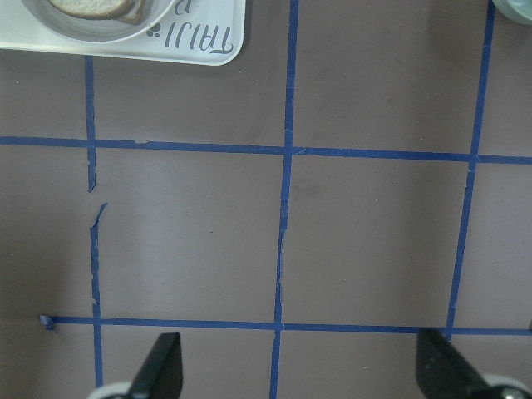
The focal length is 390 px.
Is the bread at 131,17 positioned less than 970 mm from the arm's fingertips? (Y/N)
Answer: Y
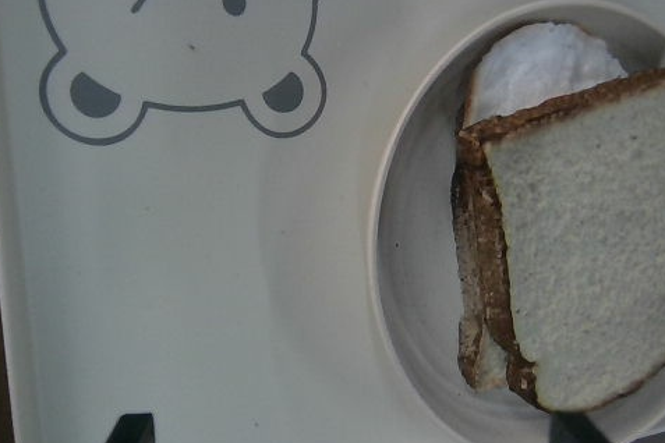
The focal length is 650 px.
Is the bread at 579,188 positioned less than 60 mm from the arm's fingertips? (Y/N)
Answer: N
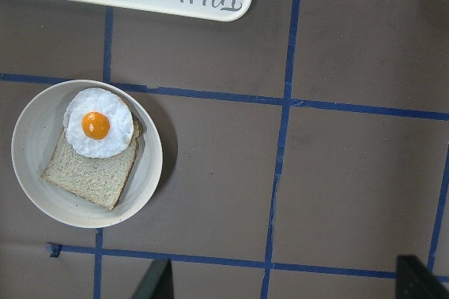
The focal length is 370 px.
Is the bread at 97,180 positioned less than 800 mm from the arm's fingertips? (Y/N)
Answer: Y
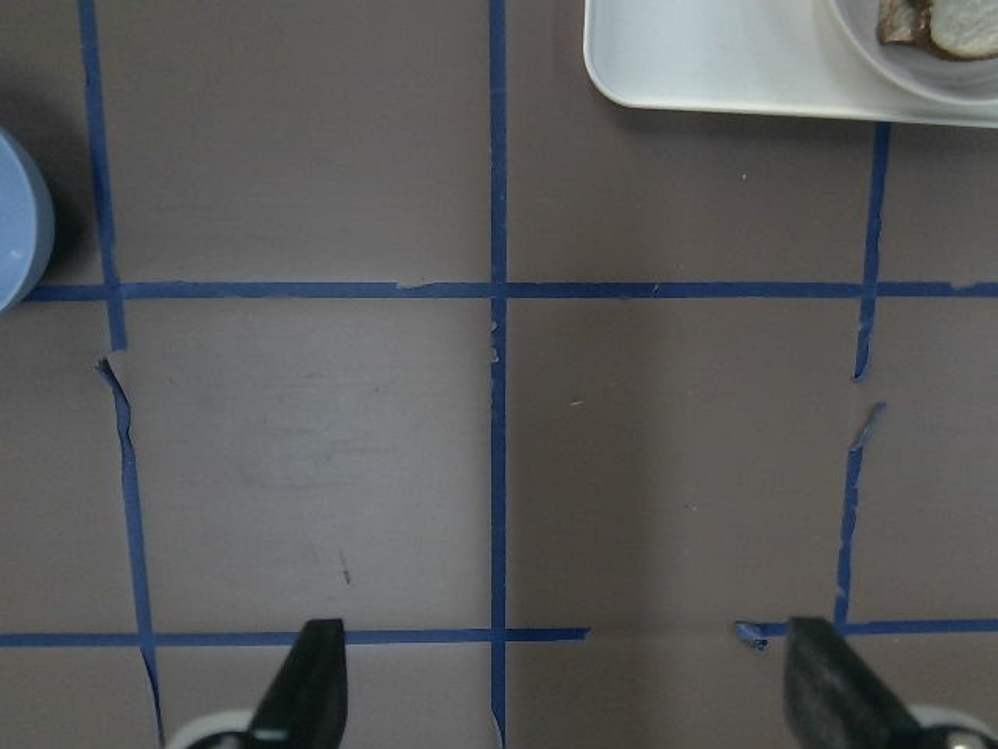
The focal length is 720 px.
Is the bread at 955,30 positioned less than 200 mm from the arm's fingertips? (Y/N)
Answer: N
